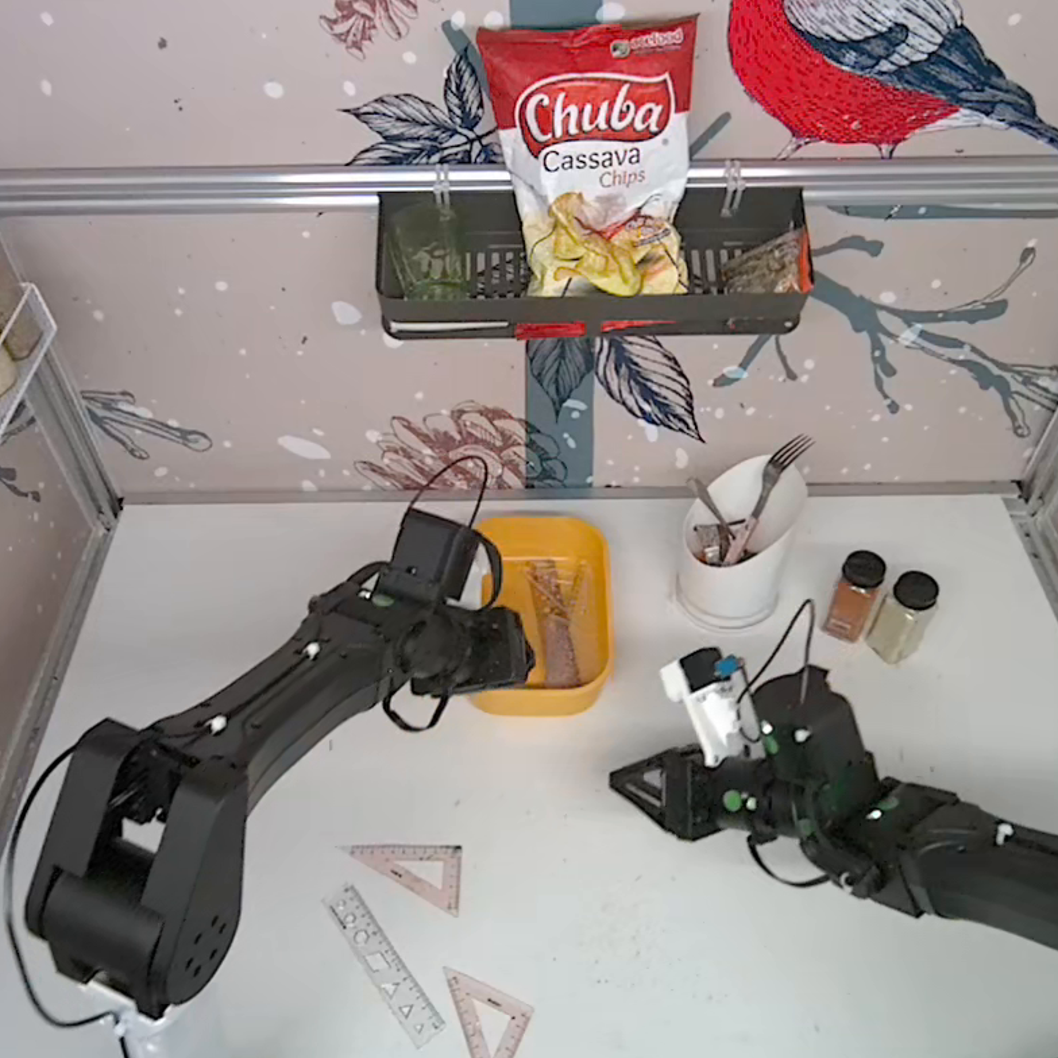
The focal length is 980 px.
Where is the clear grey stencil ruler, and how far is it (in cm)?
(559, 1001), 84.6 cm
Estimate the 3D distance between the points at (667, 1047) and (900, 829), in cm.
32.7
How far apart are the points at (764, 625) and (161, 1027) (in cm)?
76.2
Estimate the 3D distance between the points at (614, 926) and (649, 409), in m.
0.614
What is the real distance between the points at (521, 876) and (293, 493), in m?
0.609
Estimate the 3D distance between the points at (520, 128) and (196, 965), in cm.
69.0
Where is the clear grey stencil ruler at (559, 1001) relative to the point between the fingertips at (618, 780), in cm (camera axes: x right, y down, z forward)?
-5.2, 19.0, -0.6
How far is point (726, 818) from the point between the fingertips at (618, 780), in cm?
12.0
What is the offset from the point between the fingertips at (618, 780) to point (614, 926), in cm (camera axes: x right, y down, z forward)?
0.0, 13.9, 3.3
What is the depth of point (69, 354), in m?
1.119
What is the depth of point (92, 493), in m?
1.233
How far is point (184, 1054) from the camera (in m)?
0.559
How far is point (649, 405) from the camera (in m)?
1.202
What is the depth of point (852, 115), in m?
0.943
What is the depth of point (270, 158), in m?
0.937
